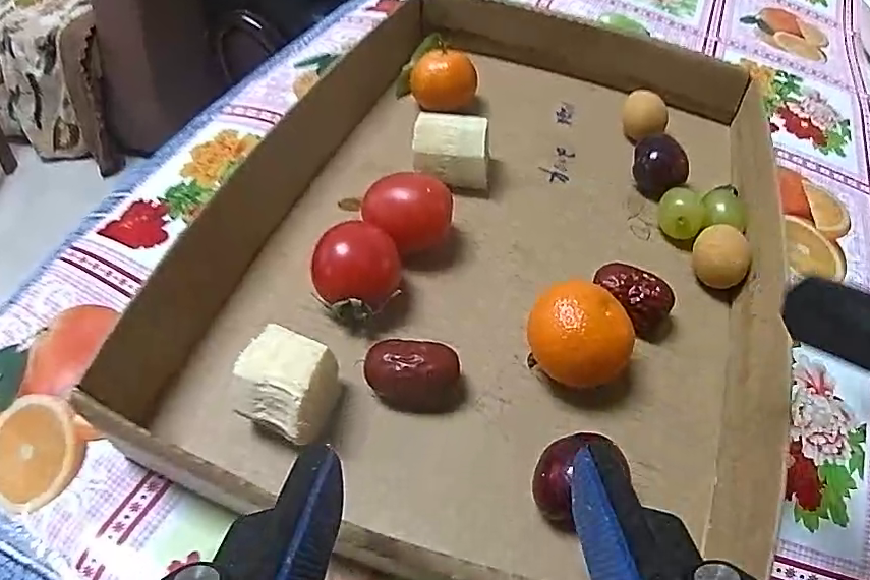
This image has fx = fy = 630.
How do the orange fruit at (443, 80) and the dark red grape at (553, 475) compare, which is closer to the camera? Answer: The dark red grape, it seems.
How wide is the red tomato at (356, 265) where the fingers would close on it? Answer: About 3.1 cm across.
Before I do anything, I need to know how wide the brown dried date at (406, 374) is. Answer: 3.1 cm, roughly.
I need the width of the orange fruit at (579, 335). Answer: Looks like 3.3 cm.
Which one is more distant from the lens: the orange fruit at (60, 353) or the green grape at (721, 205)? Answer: The green grape is more distant.
